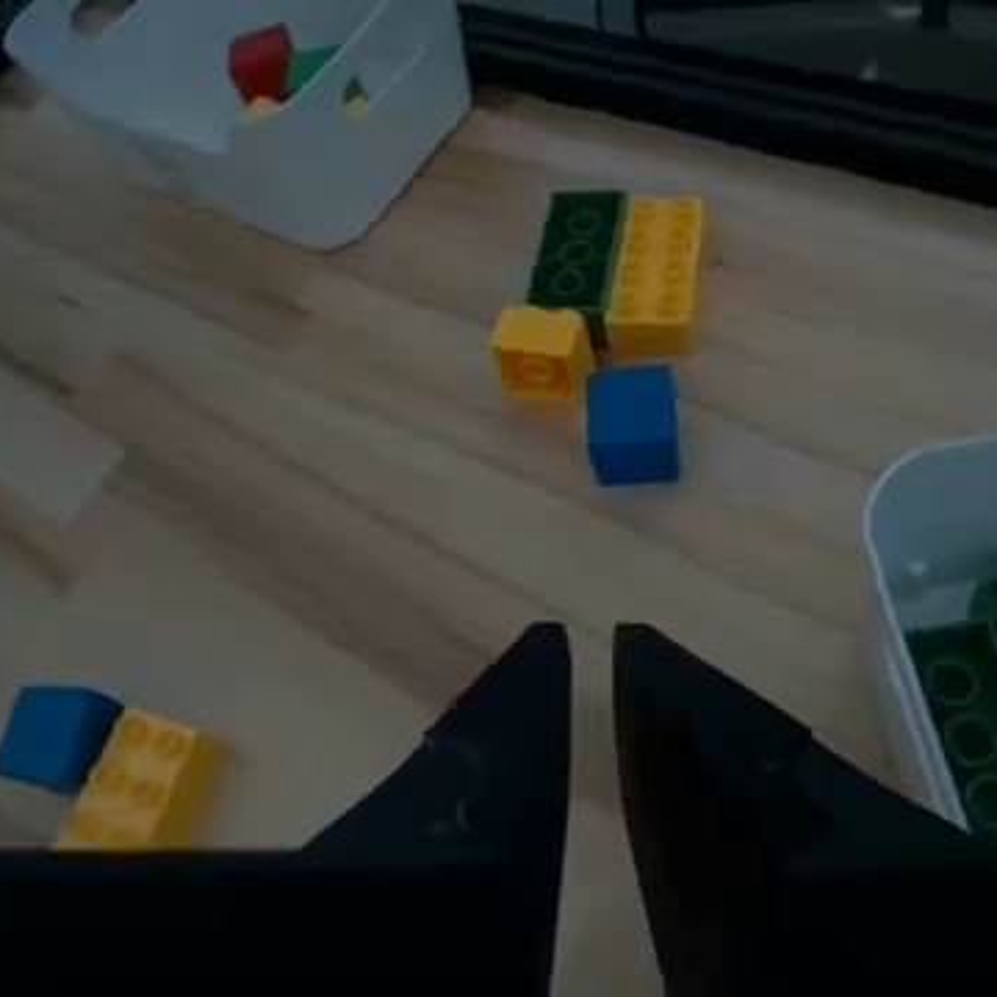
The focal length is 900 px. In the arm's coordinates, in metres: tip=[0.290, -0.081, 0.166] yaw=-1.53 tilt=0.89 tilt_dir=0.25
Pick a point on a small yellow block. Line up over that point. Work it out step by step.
Small yellow block: at (541, 347)
Going straight down, the gripper lands at: (701, 853)
Gap right in the picture ≈ -0.038 m
Gap up in the picture ≈ 0.170 m
Picture right, in the arm's axes = (cos(yaw), sin(yaw)) = (cos(-1.53), sin(-1.53)) = (0.041, -0.999)
Picture up, in the arm's axes = (-sin(yaw), cos(yaw)) = (0.999, 0.041)
Move = gap right × picture right + gap up × picture up = -0.038 × (0.041, -0.999) + 0.170 × (0.999, 0.041) = (0.168, 0.045) m
Goal = tip + move = (0.290, -0.081) + (0.168, 0.045) = (0.458, -0.036) m
Distance to move = √(0.168² + 0.045²) = 0.174 m
Lined up already (within 0.02 m)? 0.174 ≥ 0.02, so no
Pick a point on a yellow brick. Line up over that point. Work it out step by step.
Yellow brick: at (142, 801)
Going straight down, the gripper lands at: (701, 853)
Gap right in the picture ≈ -0.172 m
Gap up in the picture ≈ 0.018 m
Picture right, in the arm's axes = (cos(yaw), sin(yaw)) = (cos(-1.53), sin(-1.53)) = (0.041, -0.999)
Picture up, in the arm's axes = (-sin(yaw), cos(yaw)) = (0.999, 0.041)
Move = gap right × picture right + gap up × picture up = -0.172 × (0.041, -0.999) + 0.018 × (0.999, 0.041) = (0.011, 0.173) m
Goal = tip + move = (0.290, -0.081) + (0.011, 0.173) = (0.301, 0.092) m
Distance to move = √(0.011² + 0.173²) = 0.173 m
Lined up already (within 0.02 m)? 0.173 ≥ 0.02, so no
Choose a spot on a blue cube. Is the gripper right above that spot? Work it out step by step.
Blue cube: at (632, 416)
Going straight down, the gripper lands at: (701, 853)
Gap right in the picture ≈ -0.007 m
Gap up in the picture ≈ 0.136 m
Picture right, in the arm's axes = (cos(yaw), sin(yaw)) = (cos(-1.53), sin(-1.53)) = (0.041, -0.999)
Picture up, in the arm's axes = (-sin(yaw), cos(yaw)) = (0.999, 0.041)
Move = gap right × picture right + gap up × picture up = -0.007 × (0.041, -0.999) + 0.136 × (0.999, 0.041) = (0.136, 0.013) m
Goal = tip + move = (0.290, -0.081) + (0.136, 0.013) = (0.426, -0.068) m
Distance to move = √(0.136² + 0.013²) = 0.137 m
Lined up (within 0.02 m)? 0.137 ≥ 0.02, so no
